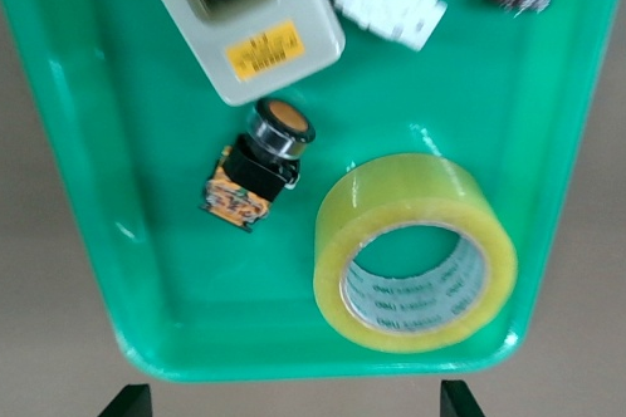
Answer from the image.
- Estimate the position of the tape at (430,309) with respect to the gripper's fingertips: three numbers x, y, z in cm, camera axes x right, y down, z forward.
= (7.3, 0.1, 13.6)
